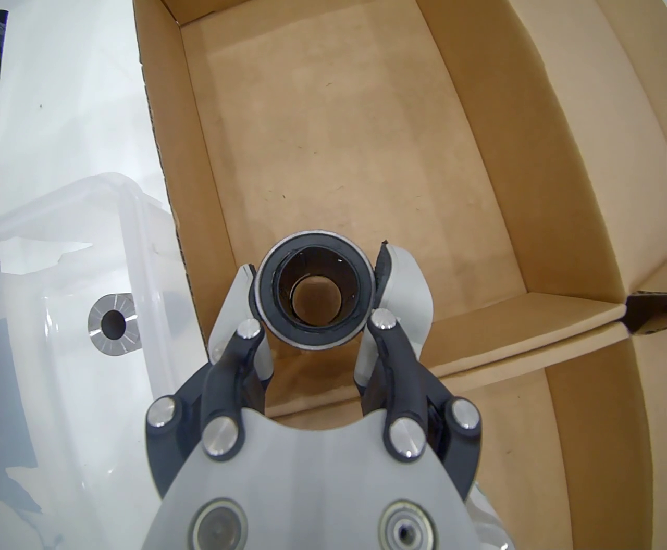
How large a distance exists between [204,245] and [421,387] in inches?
5.42

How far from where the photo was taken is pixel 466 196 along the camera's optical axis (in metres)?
0.177

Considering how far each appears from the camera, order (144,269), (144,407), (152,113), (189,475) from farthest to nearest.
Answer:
(144,407), (152,113), (144,269), (189,475)

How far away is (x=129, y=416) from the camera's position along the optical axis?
193mm

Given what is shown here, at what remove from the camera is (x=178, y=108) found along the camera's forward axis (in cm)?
16.7

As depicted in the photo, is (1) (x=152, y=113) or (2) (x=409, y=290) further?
(1) (x=152, y=113)

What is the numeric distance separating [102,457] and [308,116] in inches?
12.90

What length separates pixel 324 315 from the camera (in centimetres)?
18.1

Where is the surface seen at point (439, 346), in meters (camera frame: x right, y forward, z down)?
(0.062, 0.133, 0.044)

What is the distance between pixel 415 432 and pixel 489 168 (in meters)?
0.186

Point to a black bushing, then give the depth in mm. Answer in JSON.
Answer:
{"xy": [268, 302], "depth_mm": 105}

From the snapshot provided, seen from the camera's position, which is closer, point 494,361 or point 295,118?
point 494,361

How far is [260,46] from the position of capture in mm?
196

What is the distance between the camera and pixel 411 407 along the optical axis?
6.3 centimetres

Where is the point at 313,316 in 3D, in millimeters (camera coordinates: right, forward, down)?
(-9, 182, 37)

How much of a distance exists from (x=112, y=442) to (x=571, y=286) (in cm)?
35.2

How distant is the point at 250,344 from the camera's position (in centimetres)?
8.4

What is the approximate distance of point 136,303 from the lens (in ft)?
0.311
